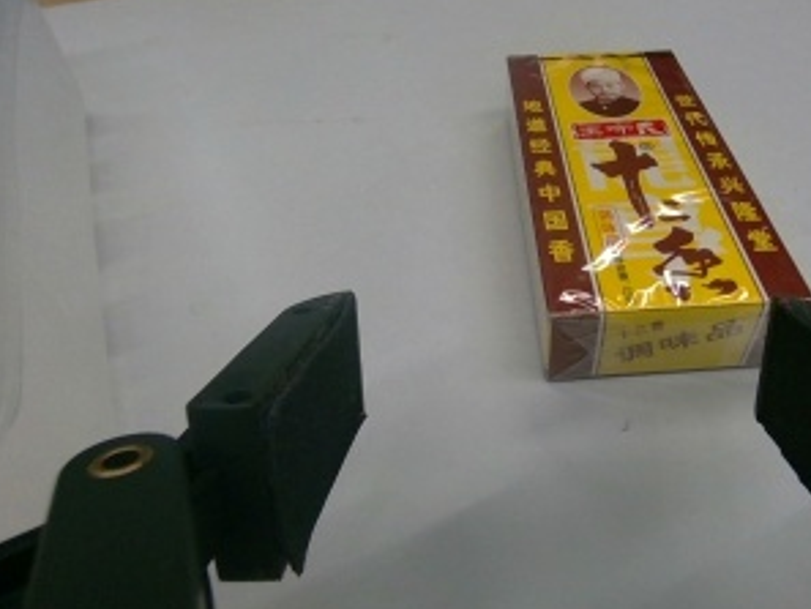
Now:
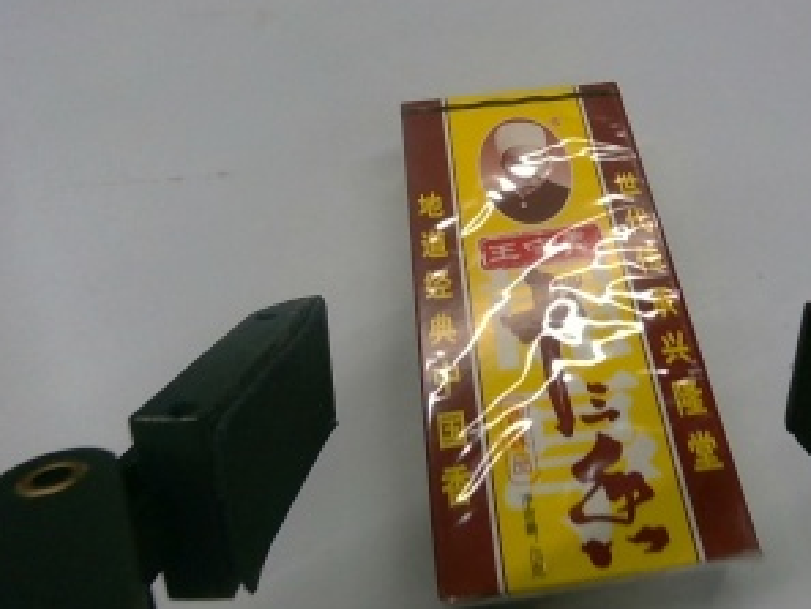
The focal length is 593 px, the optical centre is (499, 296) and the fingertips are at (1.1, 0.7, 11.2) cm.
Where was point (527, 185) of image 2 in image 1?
[607, 98]
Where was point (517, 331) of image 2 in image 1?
[605, 172]
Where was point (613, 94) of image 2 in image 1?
[669, 56]
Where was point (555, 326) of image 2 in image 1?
[634, 169]
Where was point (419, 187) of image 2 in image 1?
[523, 97]
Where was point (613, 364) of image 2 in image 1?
[682, 191]
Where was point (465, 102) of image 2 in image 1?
[556, 56]
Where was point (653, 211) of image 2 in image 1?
[707, 116]
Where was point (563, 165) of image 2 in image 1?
[634, 89]
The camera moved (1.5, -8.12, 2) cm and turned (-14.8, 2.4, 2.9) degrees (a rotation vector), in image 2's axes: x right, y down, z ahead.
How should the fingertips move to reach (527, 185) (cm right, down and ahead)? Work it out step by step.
In image 1: (607, 98)
Lens distortion: small
With the camera's turn undone = (607, 98) rotated by (14.8, -2.4, -2.9) degrees = (579, -96)
Parallax in y = -96 − 185 = -281 px
Pixels from centre = -96 − 296 = -392 px
Depth = (focal length × move down − pixels from centre × move ahead) / parallax = (593 × (-8.12) − (-392) × 2) / (-281) = (-4815.16 − (-784)) / (-281) = -4031.16 / (-281) = 14.3 cm
Right of the camera = (x − centre x) × depth / focal length = (527 − 499) × 14.3 / 593 = 0.7 cm
Down from the camera = (y − centre y) × depth / focal length = (185 − 296) × 14.3 / 593 = -2.7 cm
From the fingertips = (right, down, depth) − fingertips = (0.7, -2.7, 14.3) − (1.1, 0.7, 11.2) = (-0.4, -3.4, 3.1) cm
Would closing now pinch that exact spot? no
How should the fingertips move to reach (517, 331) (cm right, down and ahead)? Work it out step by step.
In image 1: (605, 172)
Lens distortion: small
With the camera's turn undone = (605, 172) rotated by (14.8, -2.4, -2.9) degrees = (577, -5)
Parallax in y = -5 − 331 = -336 px
Pixels from centre = -5 − 296 = -301 px
Depth = (focal length × move down − pixels from centre × move ahead) / parallax = (593 × (-8.12) − (-301) × 2) / (-336) = (-4815.16 − (-602)) / (-336) = -4213.16 / (-336) = 12.5 cm
Right of the camera = (x − centre x) × depth / focal length = (517 − 499) × 12.5 / 593 = 0.4 cm
Down from the camera = (y − centre y) × depth / focal length = (331 − 296) × 12.5 / 593 = 0.7 cm
From the fingertips = (right, down, depth) − fingertips = (0.4, 0.7, 12.5) − (1.1, 0.7, 11.2) = (-0.7, 0.0, 1.3) cm
Would closing now pinch that exact spot? maybe
